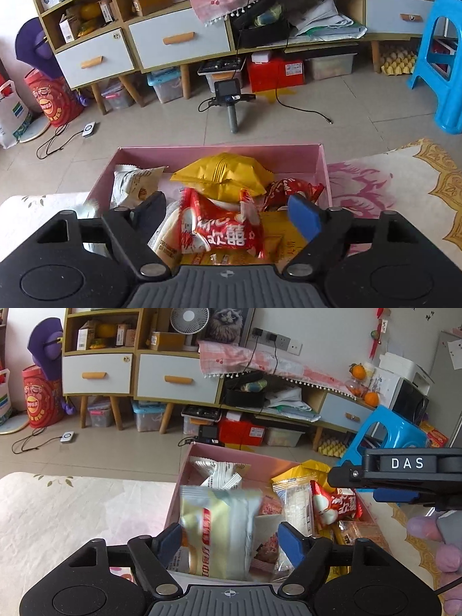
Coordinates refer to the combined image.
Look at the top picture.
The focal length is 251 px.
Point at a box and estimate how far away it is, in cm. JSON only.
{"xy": [323, 165], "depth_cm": 22.6}
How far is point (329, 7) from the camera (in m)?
0.827
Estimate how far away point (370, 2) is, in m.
0.739
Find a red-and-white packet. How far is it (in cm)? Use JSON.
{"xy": [224, 231], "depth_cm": 15.7}
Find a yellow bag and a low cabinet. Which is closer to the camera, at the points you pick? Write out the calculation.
Yellow bag: at (224, 171), depth ~ 19.0 cm
Low cabinet: at (177, 40), depth ~ 86.6 cm
Depths: 19.0 < 86.6
Closer to the camera: yellow bag
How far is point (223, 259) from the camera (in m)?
0.152
